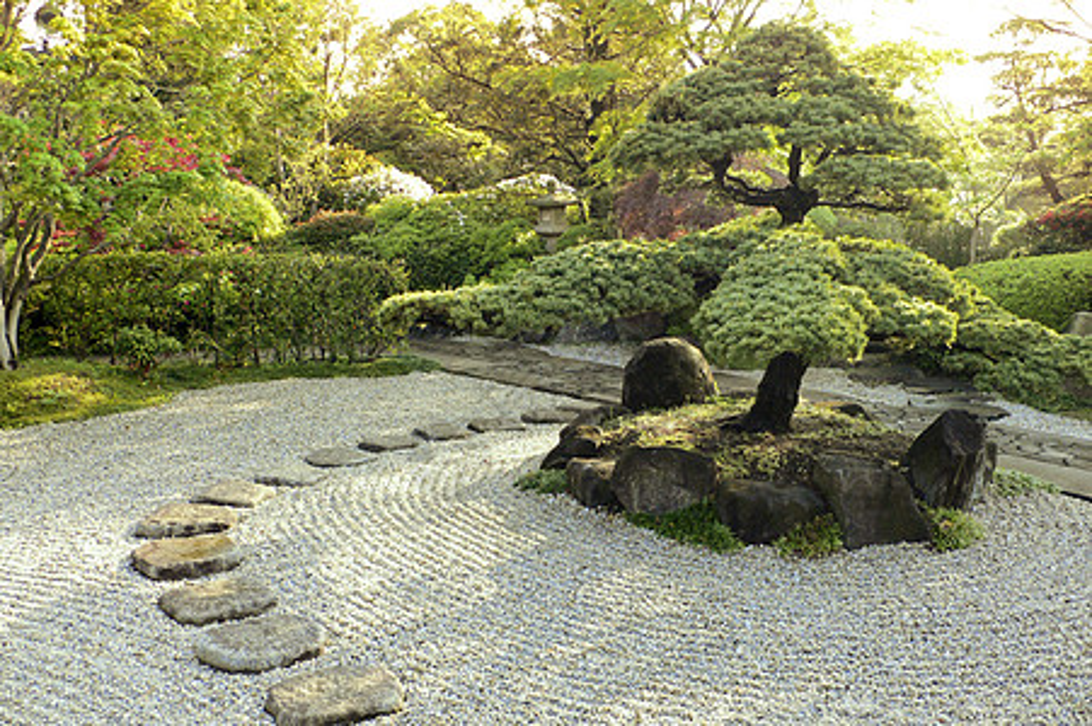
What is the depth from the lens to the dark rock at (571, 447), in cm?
513.3
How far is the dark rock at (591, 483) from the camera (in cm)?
468.4
